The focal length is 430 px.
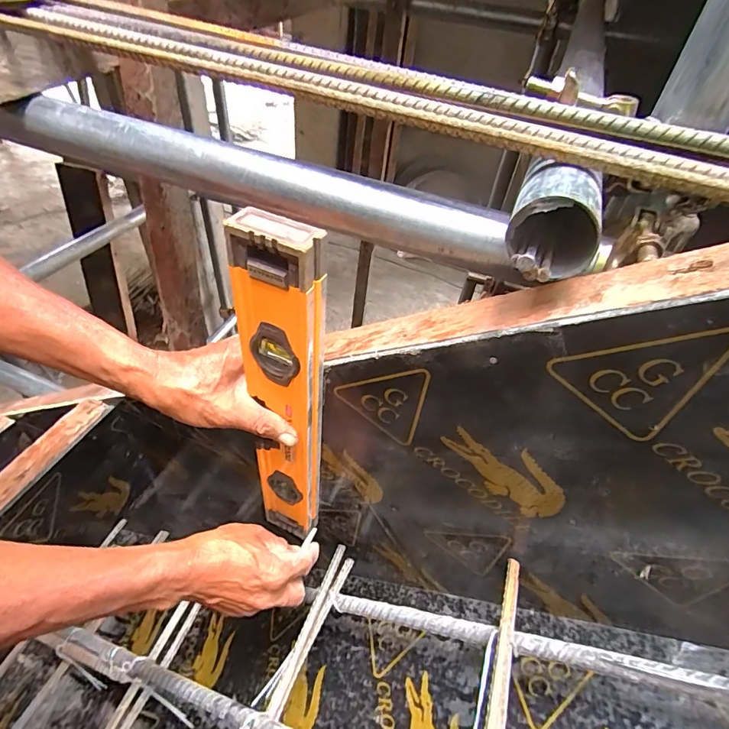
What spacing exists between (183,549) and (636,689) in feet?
1.35

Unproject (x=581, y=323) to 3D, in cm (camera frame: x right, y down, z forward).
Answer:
(11.9, -2.2, 23.4)

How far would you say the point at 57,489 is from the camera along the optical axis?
0.52 meters

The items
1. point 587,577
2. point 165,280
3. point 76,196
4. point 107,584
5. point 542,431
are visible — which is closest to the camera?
point 542,431

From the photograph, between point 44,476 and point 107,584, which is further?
point 44,476

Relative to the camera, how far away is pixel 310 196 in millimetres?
338

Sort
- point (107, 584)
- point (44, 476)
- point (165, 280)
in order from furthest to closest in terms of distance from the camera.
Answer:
point (165, 280) → point (44, 476) → point (107, 584)

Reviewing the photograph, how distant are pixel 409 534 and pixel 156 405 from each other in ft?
0.95

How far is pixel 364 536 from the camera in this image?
1.679ft

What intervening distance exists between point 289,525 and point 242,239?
0.37 m

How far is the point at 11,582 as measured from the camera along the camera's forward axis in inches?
11.45

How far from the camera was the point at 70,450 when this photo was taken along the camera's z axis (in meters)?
0.52

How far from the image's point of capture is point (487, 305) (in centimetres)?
29.2

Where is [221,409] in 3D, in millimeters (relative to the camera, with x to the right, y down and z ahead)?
(-117, 37, 349)

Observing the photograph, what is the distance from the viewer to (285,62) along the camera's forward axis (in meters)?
0.29

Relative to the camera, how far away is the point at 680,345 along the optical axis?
8.61 inches

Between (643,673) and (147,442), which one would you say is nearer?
(643,673)

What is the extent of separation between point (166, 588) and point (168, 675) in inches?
8.68

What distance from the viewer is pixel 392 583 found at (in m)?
0.56

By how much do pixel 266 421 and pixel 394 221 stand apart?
0.633 ft

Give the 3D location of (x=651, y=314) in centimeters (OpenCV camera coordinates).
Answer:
(14.5, -2.5, 21.6)

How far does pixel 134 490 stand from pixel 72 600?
1.273 ft
